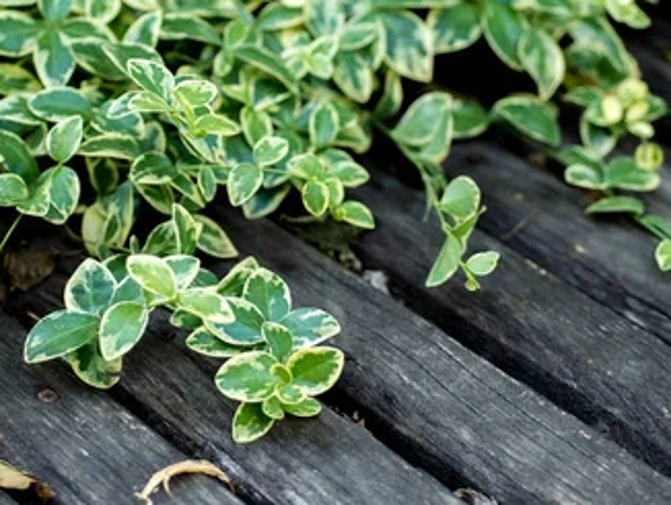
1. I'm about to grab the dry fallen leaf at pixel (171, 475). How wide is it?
0.4 inches.
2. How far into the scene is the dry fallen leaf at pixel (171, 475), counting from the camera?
30.6 inches.
